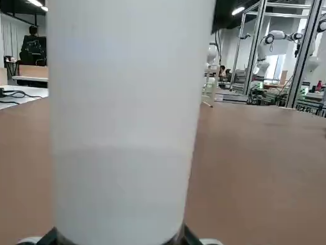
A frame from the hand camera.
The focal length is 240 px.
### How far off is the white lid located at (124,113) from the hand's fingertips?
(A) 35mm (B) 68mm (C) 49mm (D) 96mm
(D)

